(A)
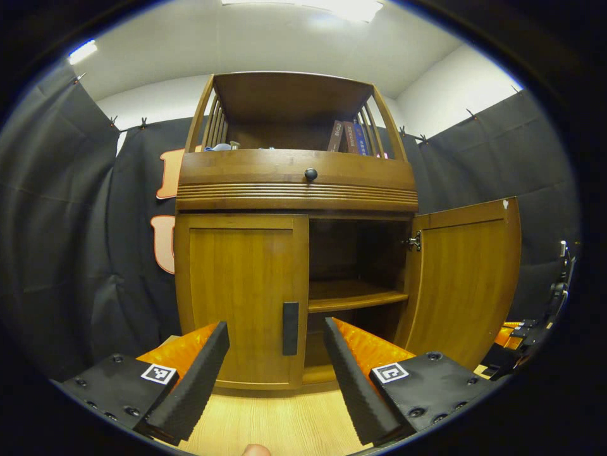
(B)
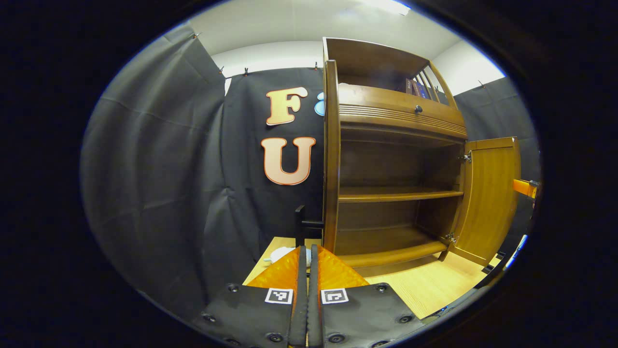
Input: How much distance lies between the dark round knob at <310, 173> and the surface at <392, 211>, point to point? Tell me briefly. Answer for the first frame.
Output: Roughly 0.217 meters in a straight line.
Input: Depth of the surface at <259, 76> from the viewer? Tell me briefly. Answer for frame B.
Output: 0.939 meters from the camera.
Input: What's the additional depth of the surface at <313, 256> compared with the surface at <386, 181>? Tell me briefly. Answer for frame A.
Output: I'd say 0.307 meters.
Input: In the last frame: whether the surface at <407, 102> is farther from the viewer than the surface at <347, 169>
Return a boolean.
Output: False
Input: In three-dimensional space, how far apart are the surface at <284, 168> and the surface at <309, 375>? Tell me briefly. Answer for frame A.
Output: I'd say 0.656 meters.
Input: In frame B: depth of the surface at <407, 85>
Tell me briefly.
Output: Roughly 0.564 meters.
